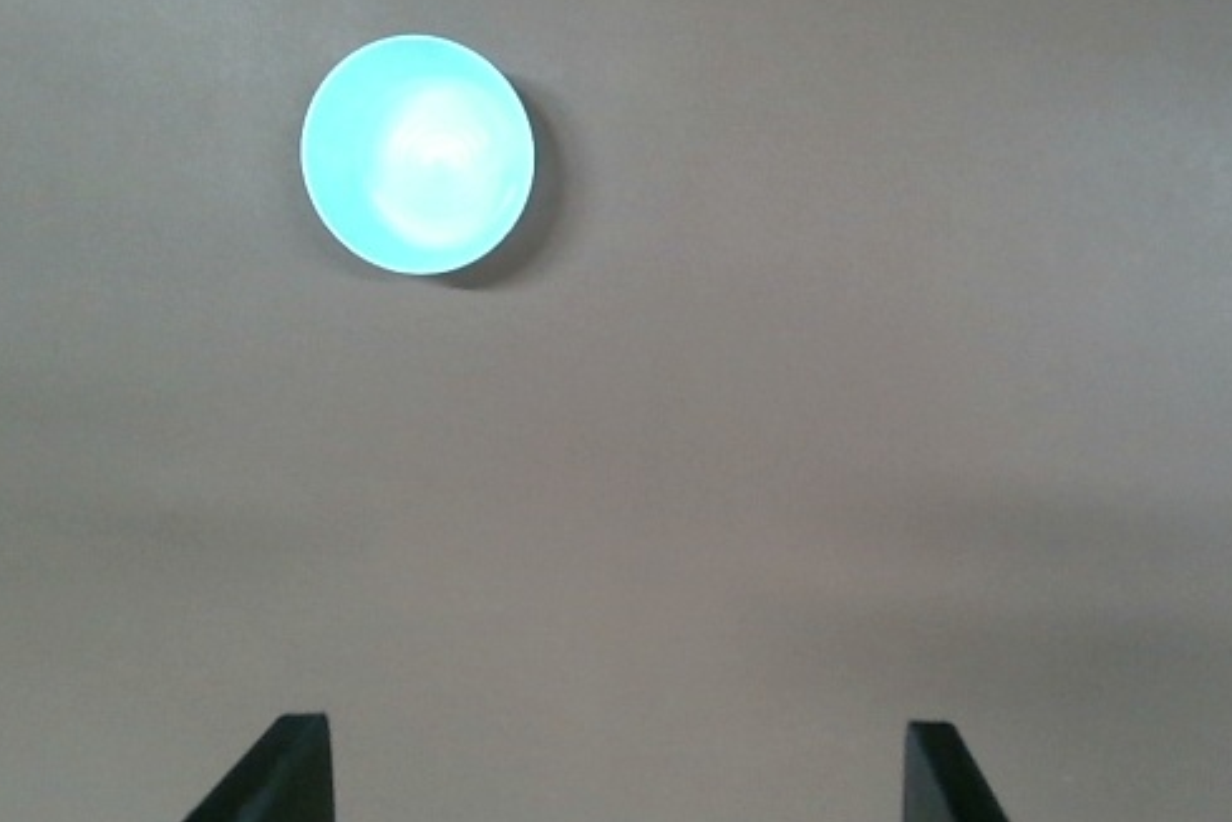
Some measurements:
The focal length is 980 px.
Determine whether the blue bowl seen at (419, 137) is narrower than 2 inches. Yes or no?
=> no
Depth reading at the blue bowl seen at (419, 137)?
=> 20.9 inches
